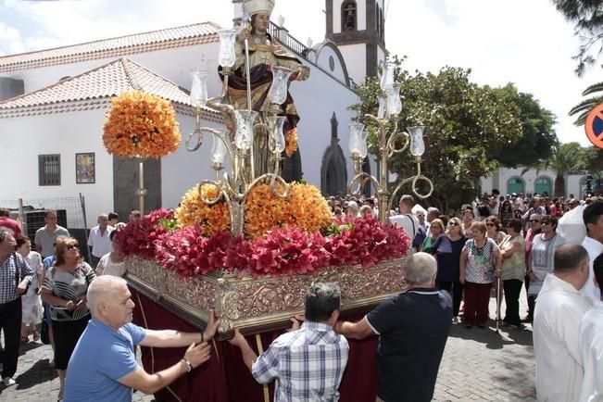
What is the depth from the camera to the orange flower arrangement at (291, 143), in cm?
523.4
